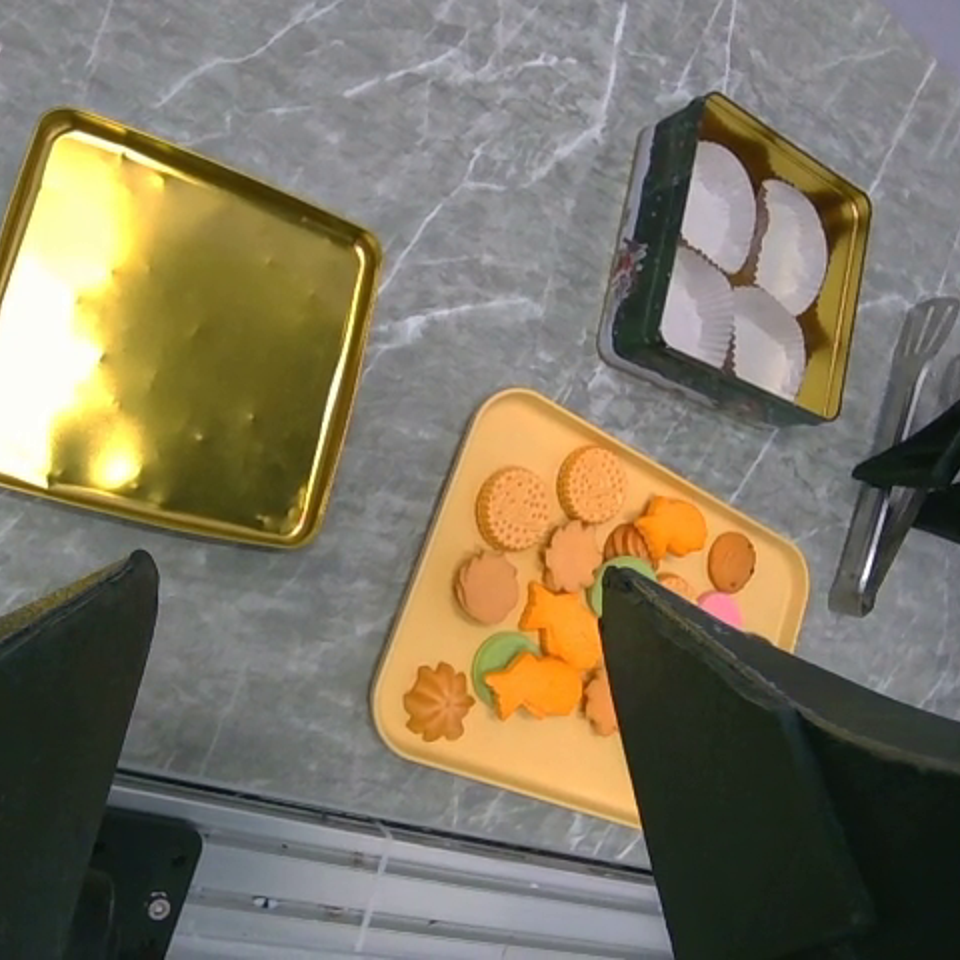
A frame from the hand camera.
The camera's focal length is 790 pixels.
how much further does the gripper need to advance to be level with the tray at column 163, row 359 -> 0.206 m
What's the approach distance from the fingertips to the orange cookie at column 515, row 505? -> 0.200 m
For alignment with the tray at column 163, row 359, what lateral step should the arm take? -> left 0.115 m
